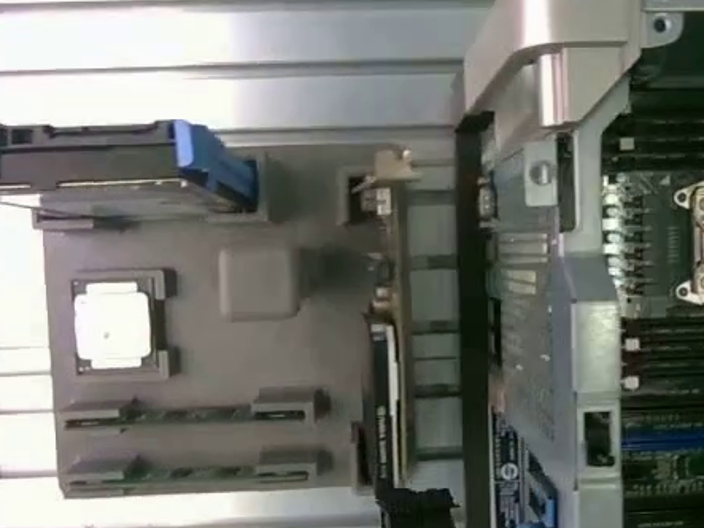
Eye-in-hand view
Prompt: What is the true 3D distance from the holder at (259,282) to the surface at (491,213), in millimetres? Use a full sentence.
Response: As the crow flies, the holder at (259,282) to the surface at (491,213) is 154 millimetres.

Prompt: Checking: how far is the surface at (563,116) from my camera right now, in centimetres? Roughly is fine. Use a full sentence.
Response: In camera coordinates, the surface at (563,116) has a depth of 22 centimetres.

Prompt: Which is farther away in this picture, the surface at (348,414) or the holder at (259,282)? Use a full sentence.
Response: Depth comparison of the surface at (348,414) and the holder at (259,282): the farther is the surface at (348,414).

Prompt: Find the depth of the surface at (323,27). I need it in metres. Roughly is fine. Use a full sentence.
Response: Seen from the camera, the surface at (323,27) lies at a depth of 0.39 metres.

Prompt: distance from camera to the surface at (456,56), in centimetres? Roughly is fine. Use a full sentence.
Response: From the viewpoint of this photo, the surface at (456,56) is 38 centimetres away.

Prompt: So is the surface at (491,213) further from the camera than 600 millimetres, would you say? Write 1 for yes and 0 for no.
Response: 0

